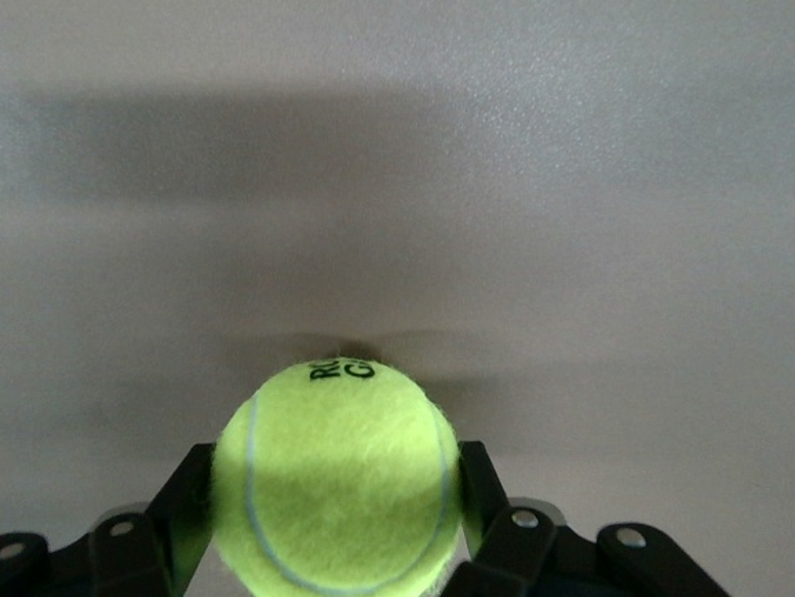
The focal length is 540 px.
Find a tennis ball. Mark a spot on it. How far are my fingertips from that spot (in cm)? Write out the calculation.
Where the fingertips would meet: pixel (338, 462), depth ≈ 16.4 cm
Tennis ball: pixel (335, 473), depth ≈ 12.3 cm
Ahead = object depth − fingertip depth = 12.3 − 16.4 = -4.1 cm
Right of the fingertips ≈ 0.2 cm
Down from the fingertips ≈ -1.2 cm
Total distance = √(ahead² + right² + down²) = √((-4.1)² + 0.2² + (-1.2)²) = 4.3 cm
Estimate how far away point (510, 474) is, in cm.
17.8
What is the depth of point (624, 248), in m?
0.159
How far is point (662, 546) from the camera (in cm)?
10.0
